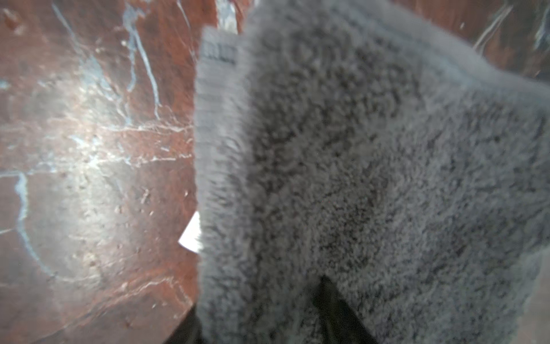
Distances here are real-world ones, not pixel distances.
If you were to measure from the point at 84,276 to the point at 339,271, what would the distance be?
0.111 meters

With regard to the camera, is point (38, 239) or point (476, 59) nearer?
point (38, 239)

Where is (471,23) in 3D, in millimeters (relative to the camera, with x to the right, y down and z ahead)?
(117, -81, 112)

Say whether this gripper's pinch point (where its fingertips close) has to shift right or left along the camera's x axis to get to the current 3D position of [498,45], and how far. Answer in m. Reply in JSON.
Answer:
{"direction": "right", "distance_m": 0.145}

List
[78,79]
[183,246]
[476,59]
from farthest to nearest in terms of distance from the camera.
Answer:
[476,59], [183,246], [78,79]

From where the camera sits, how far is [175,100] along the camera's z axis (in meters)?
0.077

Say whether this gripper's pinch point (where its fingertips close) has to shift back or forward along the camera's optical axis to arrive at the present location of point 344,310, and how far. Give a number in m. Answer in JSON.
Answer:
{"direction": "back", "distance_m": 0.026}

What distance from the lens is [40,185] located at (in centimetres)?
7.0

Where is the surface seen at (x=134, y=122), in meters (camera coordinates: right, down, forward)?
(-0.051, -0.018, 0.075)

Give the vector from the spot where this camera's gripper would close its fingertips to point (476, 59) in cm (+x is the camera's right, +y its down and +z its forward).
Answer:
(12.5, -11.4, 2.1)

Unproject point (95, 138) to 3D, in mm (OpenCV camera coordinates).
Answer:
(-64, -12, 72)

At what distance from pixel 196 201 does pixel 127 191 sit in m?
0.027

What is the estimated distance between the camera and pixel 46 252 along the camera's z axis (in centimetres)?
7.4

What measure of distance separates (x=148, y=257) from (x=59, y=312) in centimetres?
3.9

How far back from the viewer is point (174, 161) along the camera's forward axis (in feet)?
0.267

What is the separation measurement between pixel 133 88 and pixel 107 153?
0.025 meters

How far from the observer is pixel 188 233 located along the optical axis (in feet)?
0.290

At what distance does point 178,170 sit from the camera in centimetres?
8.2

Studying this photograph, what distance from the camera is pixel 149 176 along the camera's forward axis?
8.0 cm

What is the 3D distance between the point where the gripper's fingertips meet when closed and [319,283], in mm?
26

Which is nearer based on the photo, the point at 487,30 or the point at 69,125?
the point at 69,125

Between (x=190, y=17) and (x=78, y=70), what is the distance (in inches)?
1.69

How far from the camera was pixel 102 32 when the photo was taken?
67mm

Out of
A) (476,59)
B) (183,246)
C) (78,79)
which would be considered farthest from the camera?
(476,59)

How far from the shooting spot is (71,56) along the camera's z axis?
0.217 ft

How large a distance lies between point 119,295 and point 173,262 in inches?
0.99
